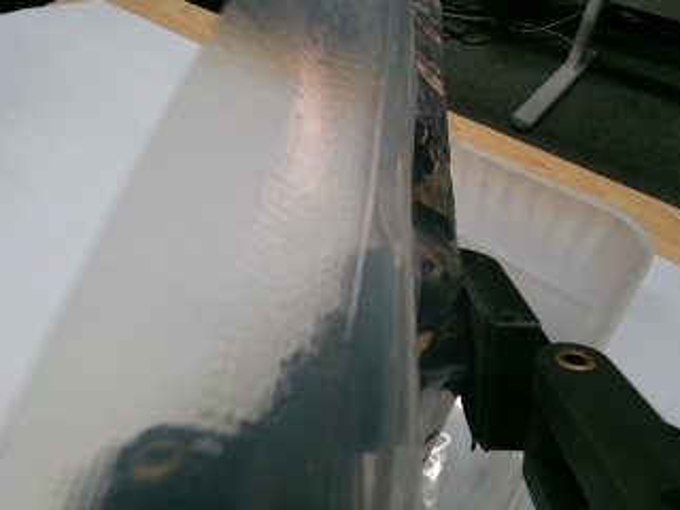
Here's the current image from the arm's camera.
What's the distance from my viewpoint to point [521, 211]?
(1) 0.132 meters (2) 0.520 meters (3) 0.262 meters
3
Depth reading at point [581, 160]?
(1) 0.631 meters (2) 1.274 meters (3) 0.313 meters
2
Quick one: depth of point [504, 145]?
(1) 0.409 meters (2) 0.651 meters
1
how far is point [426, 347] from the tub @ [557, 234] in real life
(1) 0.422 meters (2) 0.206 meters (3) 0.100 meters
2
